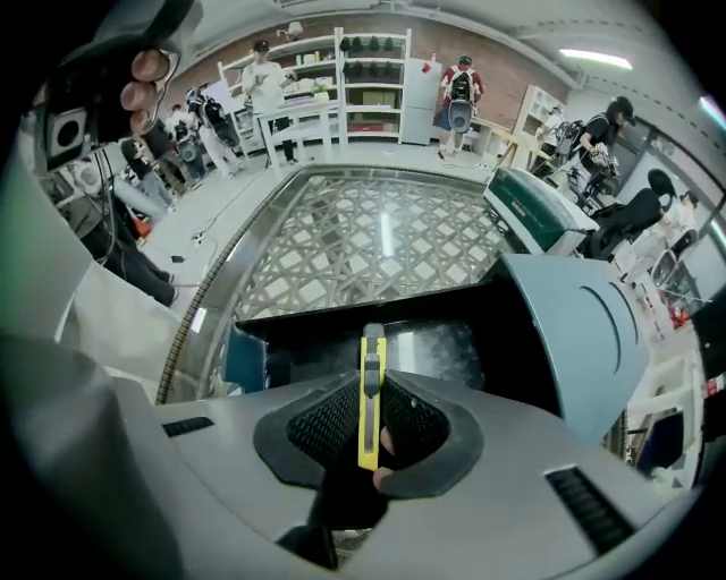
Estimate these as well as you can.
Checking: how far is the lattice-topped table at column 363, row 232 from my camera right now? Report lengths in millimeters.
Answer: I'd say 231 mm.
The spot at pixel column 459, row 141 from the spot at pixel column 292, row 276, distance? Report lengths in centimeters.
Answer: Around 339.0 cm.
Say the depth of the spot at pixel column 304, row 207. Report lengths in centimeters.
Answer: Approximately 26.6 cm.
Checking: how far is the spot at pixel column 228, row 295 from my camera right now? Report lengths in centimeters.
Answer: 18.0 cm from the camera.
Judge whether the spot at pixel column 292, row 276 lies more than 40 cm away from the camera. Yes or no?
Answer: no
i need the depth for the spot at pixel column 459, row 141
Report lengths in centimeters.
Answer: Looks like 206.9 cm.
